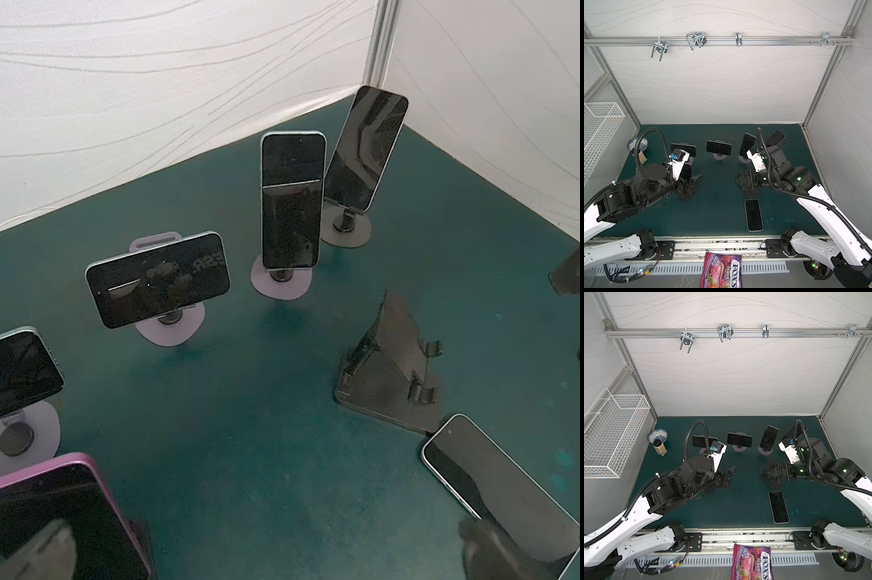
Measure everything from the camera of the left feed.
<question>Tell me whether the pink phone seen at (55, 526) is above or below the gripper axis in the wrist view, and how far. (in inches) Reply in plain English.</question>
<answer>Relative to where the jaws point in the wrist view, the pink phone seen at (55, 526) is 0.3 inches up.</answer>
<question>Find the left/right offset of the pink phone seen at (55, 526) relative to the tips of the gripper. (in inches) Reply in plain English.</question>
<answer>The TCP must translate sideways to align with the pink phone seen at (55, 526), by 1.8 inches to the left.</answer>
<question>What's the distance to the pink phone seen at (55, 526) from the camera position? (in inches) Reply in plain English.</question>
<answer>From the viewpoint of this photo, the pink phone seen at (55, 526) is 3.5 inches away.</answer>
